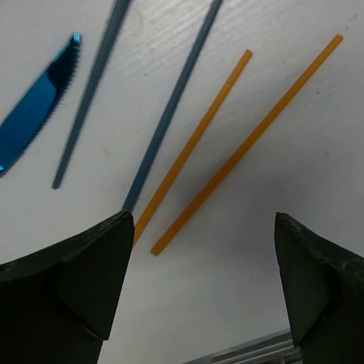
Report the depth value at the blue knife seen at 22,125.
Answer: About 19.2 cm from the camera.
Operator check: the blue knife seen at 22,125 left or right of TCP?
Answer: From what I can see, left.
